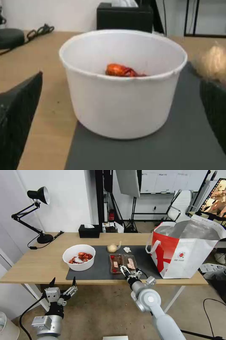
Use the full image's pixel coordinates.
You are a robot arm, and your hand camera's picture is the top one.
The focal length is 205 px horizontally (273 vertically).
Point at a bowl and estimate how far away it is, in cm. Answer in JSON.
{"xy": [121, 85], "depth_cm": 28.5}
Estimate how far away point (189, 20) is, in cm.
291.7
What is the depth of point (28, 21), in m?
0.884
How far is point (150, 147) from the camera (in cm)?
32.7
